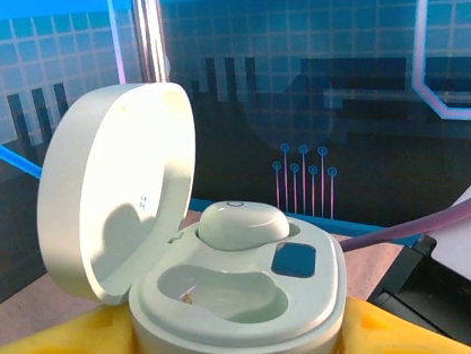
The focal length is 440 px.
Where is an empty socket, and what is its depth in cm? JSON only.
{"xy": [215, 293], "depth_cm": 8.2}
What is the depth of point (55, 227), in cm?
6.5
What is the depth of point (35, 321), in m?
0.613
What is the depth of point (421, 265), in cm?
21.1
